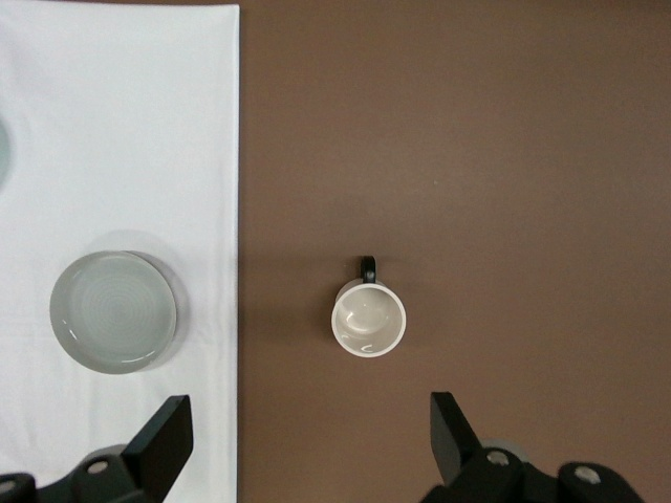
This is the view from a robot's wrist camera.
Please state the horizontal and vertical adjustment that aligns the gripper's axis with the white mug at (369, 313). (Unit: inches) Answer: Go 2.4 in right and 3.0 in down.
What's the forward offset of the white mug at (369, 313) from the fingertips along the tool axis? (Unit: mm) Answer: Around 418 mm to go.
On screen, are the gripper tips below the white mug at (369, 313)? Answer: Yes.
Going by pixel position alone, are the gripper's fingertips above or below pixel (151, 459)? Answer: In the photo, the gripper's fingertips are above pixel (151, 459).
